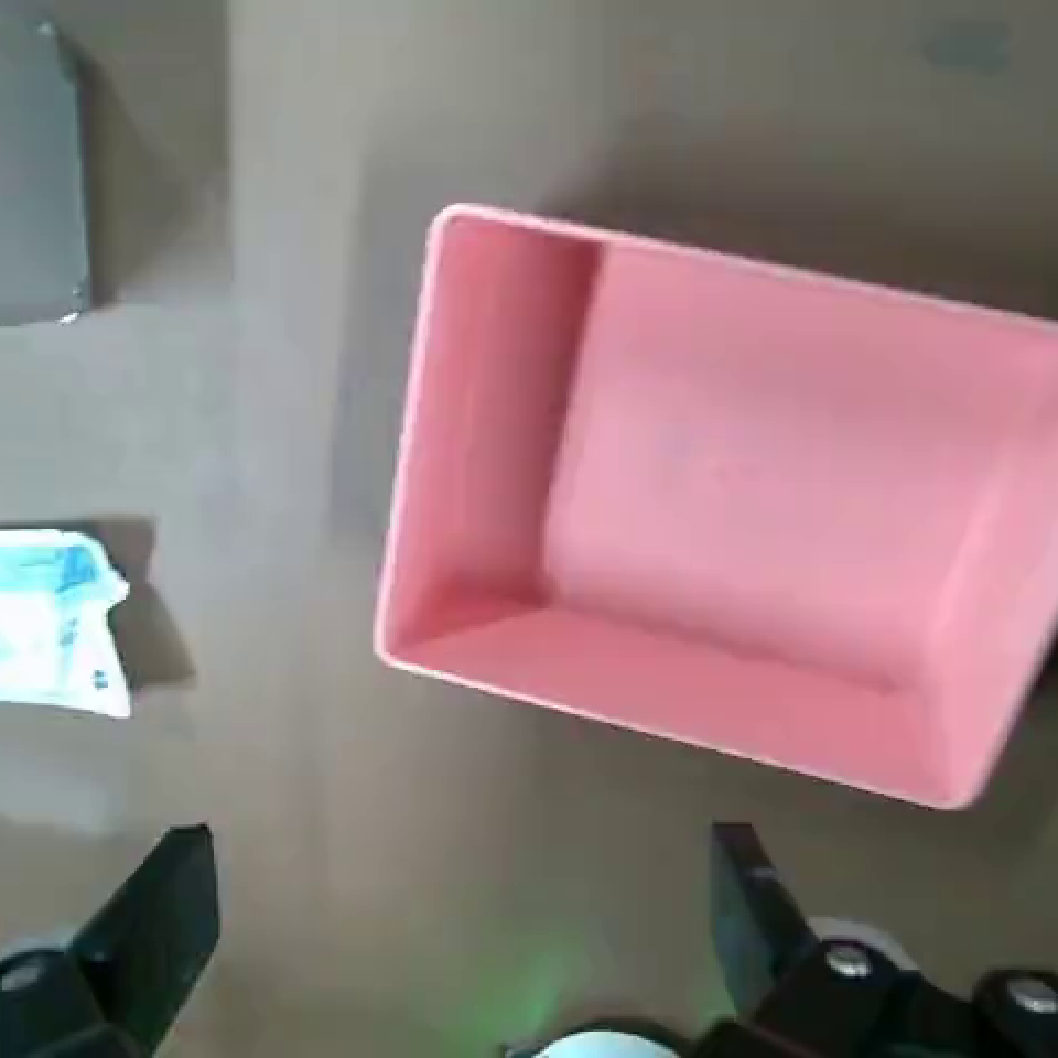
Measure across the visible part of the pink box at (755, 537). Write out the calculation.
Actual span: about 25.7 cm
Edges: (712, 749), (810, 274)
Span in pixels = sqrt((810 - 712)^2 + (749 - 274)^2) = 485 px
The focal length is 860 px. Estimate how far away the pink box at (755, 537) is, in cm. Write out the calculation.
Distance from the camera = focal length * actual span / span in pixels = 860 * 25.7 / 485 = 45.6 cm
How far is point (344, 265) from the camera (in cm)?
50.0
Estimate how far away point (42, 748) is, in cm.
67.7
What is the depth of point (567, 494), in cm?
51.9
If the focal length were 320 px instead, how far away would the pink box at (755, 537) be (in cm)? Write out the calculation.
Distance from the camera = focal length * actual span / span in pixels = 320 * 25.7 / 485 = 17.0 cm
